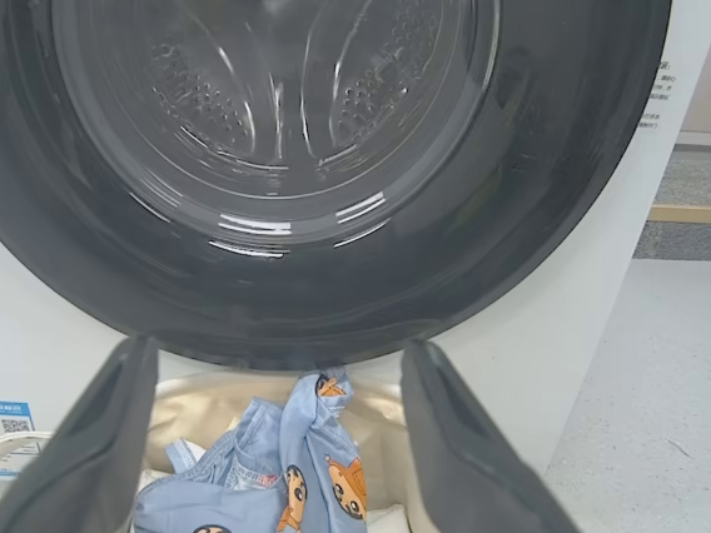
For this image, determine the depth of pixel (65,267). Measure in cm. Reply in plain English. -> From the viewpoint of this photo, pixel (65,267) is 45.1 centimeters away.
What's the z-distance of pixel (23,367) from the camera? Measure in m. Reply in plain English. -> In camera coordinates, pixel (23,367) has a depth of 0.538 meters.
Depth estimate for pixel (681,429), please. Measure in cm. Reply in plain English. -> From the lens, pixel (681,429) is about 82.5 centimeters away.
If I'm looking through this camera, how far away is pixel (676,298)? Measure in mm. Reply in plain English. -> The z-distance from the camera to pixel (676,298) is 1106 millimeters.
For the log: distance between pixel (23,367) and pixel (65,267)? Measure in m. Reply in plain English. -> From pixel (23,367) to pixel (65,267) it is 0.153 meters.
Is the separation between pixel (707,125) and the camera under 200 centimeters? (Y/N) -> Y
